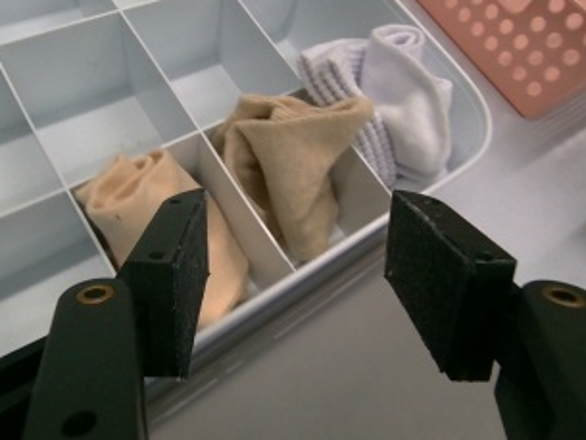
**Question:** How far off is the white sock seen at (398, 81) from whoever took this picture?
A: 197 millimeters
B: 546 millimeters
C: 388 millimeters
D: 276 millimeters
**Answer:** A

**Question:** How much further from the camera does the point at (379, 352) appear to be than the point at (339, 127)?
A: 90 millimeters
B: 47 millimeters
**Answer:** B

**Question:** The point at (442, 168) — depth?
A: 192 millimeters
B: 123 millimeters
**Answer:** A

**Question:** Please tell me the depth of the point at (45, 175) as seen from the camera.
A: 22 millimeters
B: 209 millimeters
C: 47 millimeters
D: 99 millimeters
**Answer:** B

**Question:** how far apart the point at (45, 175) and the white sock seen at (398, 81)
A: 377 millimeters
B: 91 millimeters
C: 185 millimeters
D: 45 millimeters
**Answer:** C

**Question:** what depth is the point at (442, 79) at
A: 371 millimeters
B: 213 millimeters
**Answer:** B

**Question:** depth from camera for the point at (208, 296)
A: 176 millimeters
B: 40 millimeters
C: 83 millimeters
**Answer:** A

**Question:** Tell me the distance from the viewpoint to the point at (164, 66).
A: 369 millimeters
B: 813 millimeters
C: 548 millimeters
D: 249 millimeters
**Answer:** D

